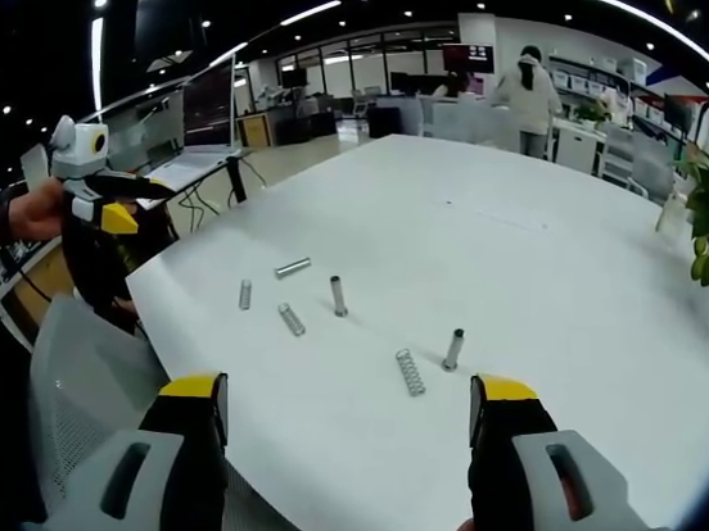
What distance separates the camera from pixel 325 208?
589 mm

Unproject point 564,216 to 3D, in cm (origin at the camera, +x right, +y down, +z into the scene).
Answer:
(48.2, -10.9, 47.9)

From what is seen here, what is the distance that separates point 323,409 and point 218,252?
388 millimetres

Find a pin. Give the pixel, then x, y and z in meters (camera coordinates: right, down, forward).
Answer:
(454,349), at (0.096, 0.080, 0.240)

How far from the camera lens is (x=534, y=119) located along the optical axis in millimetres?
1714

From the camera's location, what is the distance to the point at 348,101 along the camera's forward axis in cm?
500.1

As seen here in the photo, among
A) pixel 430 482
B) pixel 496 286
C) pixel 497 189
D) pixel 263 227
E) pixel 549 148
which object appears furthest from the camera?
pixel 549 148

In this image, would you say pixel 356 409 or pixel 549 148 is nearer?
pixel 356 409

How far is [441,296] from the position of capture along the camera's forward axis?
347 millimetres

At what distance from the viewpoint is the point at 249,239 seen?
0.517 m

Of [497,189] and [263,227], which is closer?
[263,227]

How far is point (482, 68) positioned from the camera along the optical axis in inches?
89.96

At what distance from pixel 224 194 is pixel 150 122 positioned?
3644mm

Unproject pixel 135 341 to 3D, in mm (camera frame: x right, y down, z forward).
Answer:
(-324, 116, 296)

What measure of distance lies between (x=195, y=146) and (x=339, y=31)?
603.3 cm

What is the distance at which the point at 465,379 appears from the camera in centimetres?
24.9

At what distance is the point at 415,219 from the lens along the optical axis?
0.508 metres

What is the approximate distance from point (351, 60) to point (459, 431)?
254.01 inches
